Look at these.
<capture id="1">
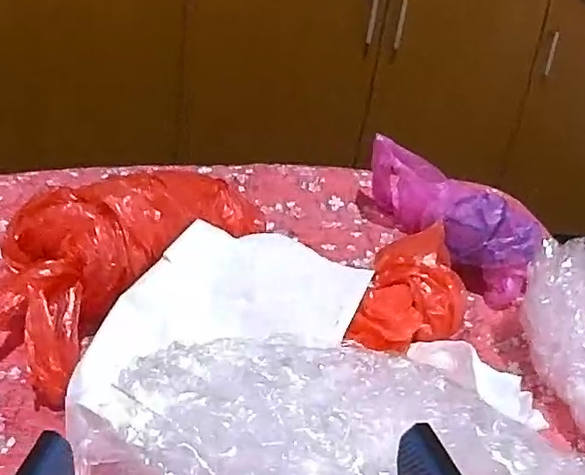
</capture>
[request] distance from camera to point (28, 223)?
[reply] 236 mm
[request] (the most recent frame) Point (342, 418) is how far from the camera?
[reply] 146 mm
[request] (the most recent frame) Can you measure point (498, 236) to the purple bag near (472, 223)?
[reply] 17 mm
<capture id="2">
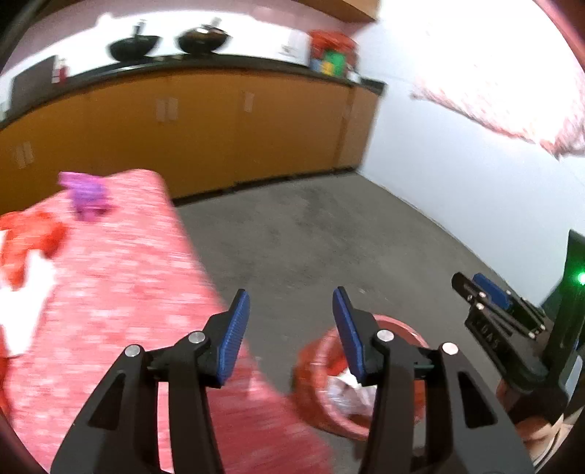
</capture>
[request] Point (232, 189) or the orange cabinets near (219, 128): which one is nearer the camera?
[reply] the orange cabinets near (219, 128)
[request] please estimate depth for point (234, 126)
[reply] 1030 mm
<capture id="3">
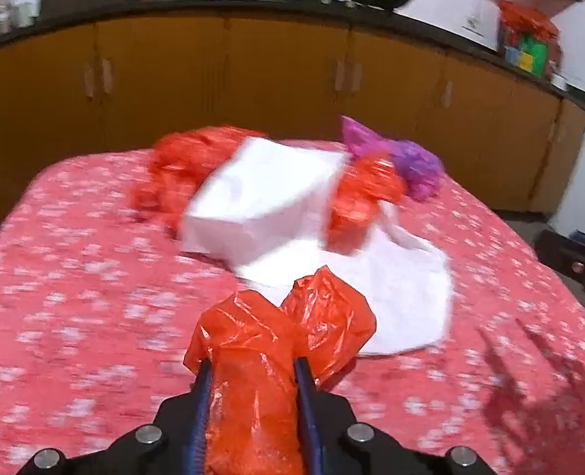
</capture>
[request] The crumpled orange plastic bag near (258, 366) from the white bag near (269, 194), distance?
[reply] 146 mm
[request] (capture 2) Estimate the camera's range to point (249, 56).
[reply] 1242 mm
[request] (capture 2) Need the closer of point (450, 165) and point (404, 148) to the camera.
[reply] point (450, 165)
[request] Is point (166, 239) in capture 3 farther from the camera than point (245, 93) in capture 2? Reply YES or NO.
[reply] NO
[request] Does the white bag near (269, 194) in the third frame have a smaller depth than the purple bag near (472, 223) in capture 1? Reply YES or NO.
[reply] YES
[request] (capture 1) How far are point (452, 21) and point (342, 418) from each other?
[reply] 1056 mm
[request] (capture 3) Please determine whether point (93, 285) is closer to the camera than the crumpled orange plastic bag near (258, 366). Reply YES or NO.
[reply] NO
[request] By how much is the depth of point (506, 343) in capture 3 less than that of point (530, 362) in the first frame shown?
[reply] 83 mm
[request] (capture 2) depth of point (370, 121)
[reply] 1575 mm
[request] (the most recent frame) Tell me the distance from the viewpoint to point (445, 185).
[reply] 423 mm
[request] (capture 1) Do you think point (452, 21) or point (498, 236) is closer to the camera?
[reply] point (498, 236)
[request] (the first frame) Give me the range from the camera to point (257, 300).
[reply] 202 mm
